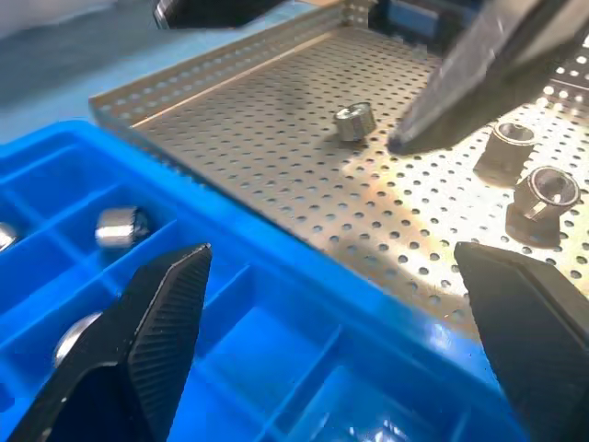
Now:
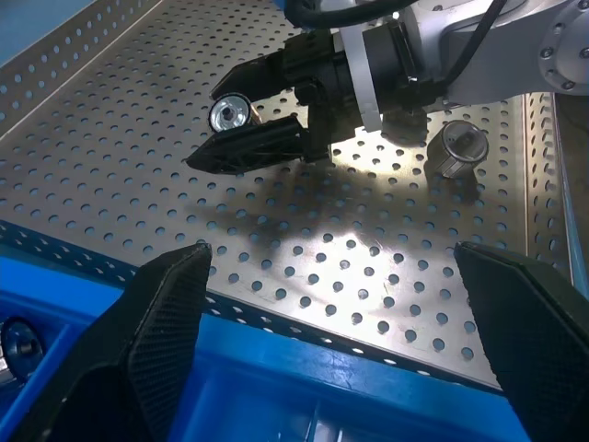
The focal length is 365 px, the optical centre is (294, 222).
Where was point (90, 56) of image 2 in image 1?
[242, 72]
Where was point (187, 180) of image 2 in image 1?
[287, 169]
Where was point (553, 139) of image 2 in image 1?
out of view
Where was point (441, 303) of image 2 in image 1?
hidden
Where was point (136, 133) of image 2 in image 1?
[258, 129]
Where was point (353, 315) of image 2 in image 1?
hidden
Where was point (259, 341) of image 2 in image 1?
[306, 265]
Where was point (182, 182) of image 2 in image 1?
[282, 170]
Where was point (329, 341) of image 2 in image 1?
hidden
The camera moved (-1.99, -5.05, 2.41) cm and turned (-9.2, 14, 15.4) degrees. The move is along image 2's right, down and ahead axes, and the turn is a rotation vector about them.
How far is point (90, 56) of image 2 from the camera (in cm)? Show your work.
Same point in image 1: (242, 72)
Lens distortion: small
With the camera's turn undone = (242, 72) rotated by (9.2, -14, -15.4) degrees = (83, 18)
Disparity in y = 18 - 56 = -38 px
Pixels from centre = 18 - 222 = -204 px
Depth = (focal length · move down - pixels from centre · move ahead) / disparity = (365 · (-5.05) - (-204) · 2.41) / (-38) = (-1843.25 - (-491.64)) / (-38) = -1351.61 / (-38) = 35.6 cm
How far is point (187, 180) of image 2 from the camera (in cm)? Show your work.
Same point in image 1: (287, 169)
Lens distortion: small
With the camera's turn undone = (287, 169) rotated by (9.2, -14, -15.4) degrees = (171, 121)
Disparity in y = 121 - 180 = -59 px
Pixels from centre = 121 - 222 = -101 px
Depth = (focal length · move down - pixels from centre · move ahead) / disparity = (365 · (-5.05) - (-101) · 2.41) / (-59) = (-1843.25 - (-243.41)) / (-59) = -1599.84 / (-59) = 27.1 cm
